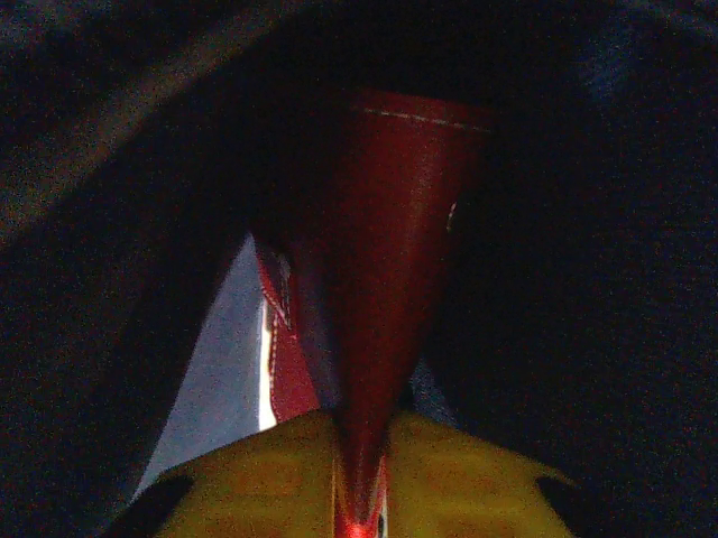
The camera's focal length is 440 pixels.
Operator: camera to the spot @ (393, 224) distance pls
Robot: 0.080 metres
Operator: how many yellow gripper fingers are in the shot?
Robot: Two
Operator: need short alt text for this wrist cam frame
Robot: Gripper pinching a dark red stitched item in dim light
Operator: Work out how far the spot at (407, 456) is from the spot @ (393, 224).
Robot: 0.040 metres
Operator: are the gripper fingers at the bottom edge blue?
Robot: No, they're yellow.
